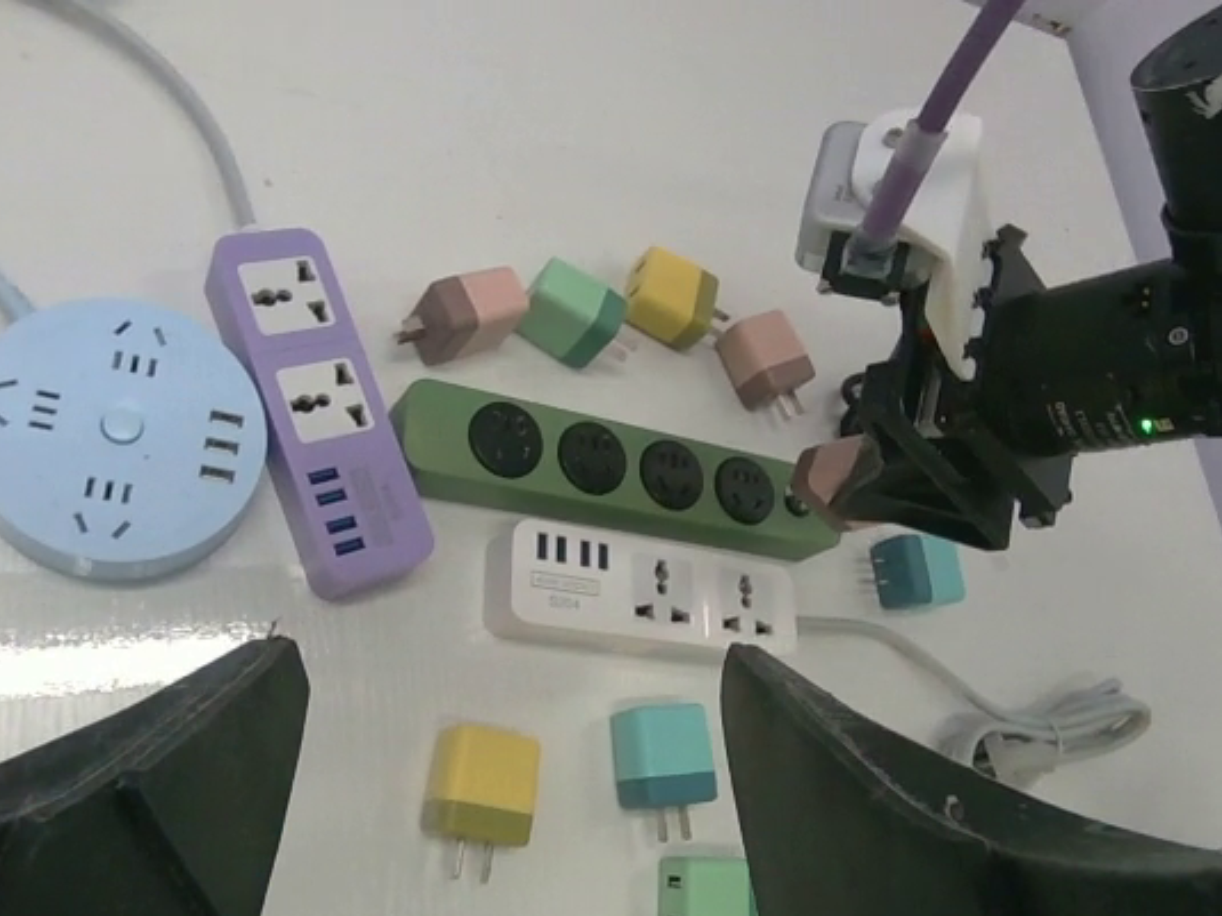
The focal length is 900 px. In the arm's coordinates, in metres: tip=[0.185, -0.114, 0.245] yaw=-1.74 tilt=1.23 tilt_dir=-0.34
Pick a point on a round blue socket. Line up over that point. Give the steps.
Round blue socket: at (108, 435)
Where the gripper would land: (274, 756)
Gap right in the picture ≈ -0.077 m
Gap up in the picture ≈ 0.113 m
Picture right, in the arm's axes = (cos(yaw), sin(yaw)) = (cos(-1.74), sin(-1.74)) = (-0.168, -0.986)
Picture up, in the arm's axes = (-sin(yaw), cos(yaw)) = (0.986, -0.168)
Move = gap right × picture right + gap up × picture up = -0.077 × (-0.168, -0.986) + 0.113 × (0.986, -0.168) = (0.124, 0.057) m
Target = tip + move = (0.185, -0.114) + (0.124, 0.057) = (0.309, -0.057) m
Length of the move = √(0.124² + 0.057²) = 0.136 m
Already lined up (within 0.02 m)? 0.136 ≥ 0.02, so no
